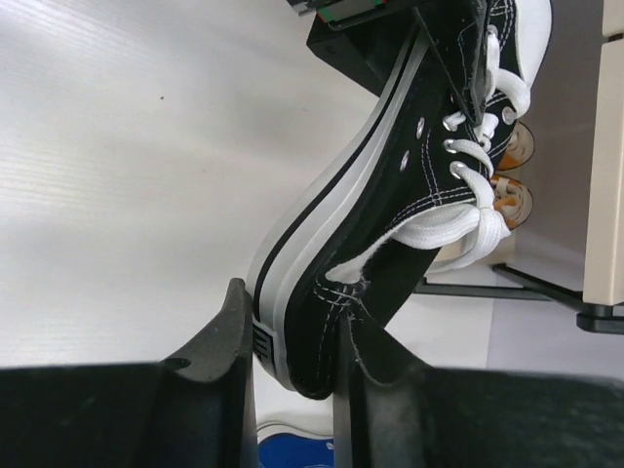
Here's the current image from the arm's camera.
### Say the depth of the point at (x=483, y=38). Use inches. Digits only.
5.6

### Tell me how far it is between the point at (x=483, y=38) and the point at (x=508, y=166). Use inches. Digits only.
17.5

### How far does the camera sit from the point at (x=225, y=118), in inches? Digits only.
14.1

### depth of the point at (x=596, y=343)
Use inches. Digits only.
21.0

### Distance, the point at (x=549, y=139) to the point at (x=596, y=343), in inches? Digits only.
12.2

